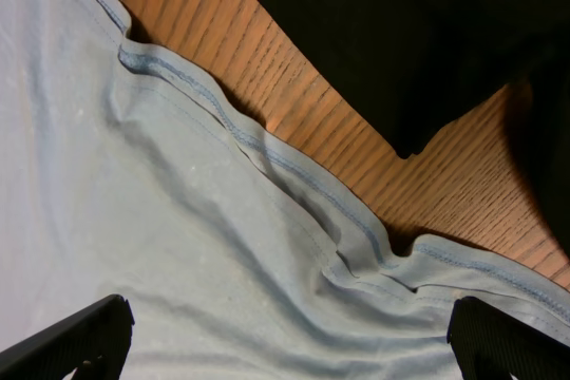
From the tips of the fingers, how far is it to the grey garment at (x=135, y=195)? Tell me briefly.

Approximately 18.4 centimeters.

